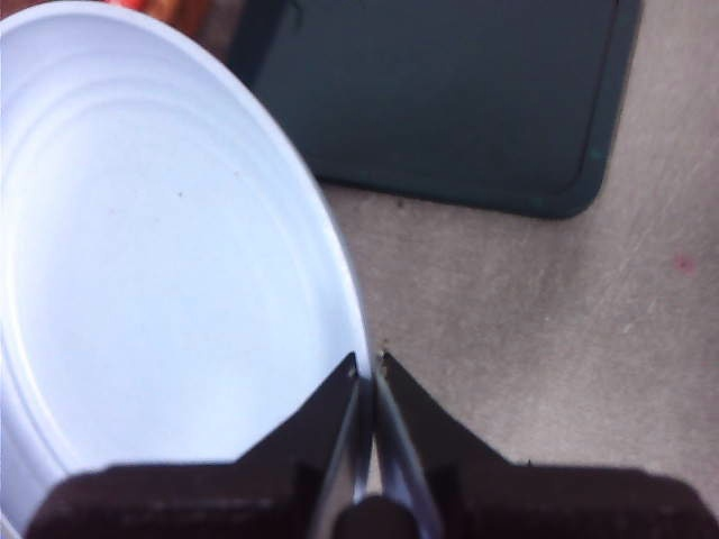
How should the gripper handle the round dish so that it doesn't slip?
Pinch it firmly by the rim and move it slowly.
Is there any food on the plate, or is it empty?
The plate is empty.
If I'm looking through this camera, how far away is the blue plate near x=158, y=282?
17.4 centimetres
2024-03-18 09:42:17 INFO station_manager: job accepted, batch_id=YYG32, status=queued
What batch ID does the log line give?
YYG32
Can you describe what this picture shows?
A dark gripper is at the rim of a pale, bluish-white plate above a grayish-brown surface, with a dark rectangular tray-like object with rounded corners behind it.
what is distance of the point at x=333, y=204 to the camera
33.3 centimetres
